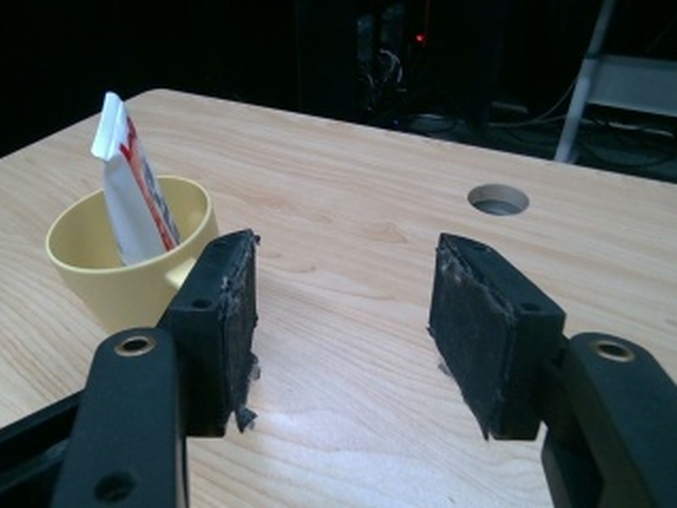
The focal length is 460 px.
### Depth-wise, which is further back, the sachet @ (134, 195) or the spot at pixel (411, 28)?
The spot at pixel (411, 28)

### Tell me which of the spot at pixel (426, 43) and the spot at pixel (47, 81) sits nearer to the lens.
The spot at pixel (47, 81)

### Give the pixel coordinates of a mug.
(113, 293)

